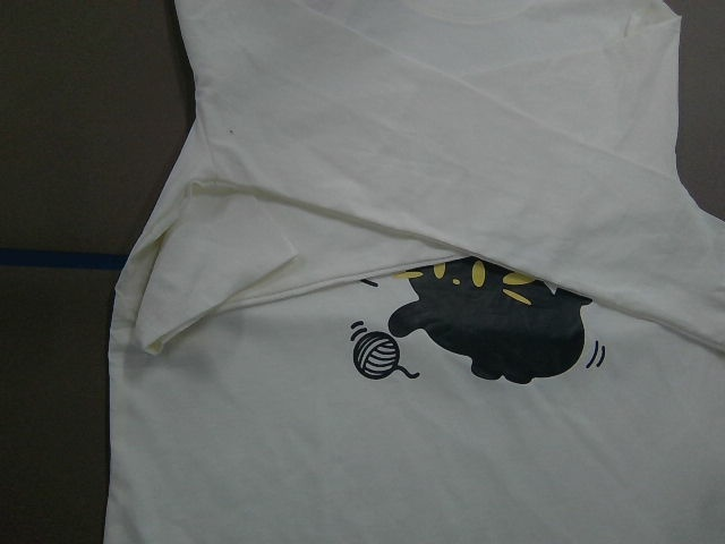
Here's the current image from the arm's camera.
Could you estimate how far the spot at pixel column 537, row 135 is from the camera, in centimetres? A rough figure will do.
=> approx. 43 centimetres
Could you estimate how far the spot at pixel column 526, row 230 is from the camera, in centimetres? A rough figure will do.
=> approx. 40 centimetres
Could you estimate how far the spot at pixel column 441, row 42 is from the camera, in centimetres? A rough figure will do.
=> approx. 43 centimetres
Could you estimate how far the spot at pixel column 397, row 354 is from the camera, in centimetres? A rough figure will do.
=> approx. 35 centimetres
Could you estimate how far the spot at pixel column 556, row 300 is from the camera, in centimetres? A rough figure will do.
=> approx. 40 centimetres
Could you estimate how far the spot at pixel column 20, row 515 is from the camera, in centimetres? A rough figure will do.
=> approx. 28 centimetres
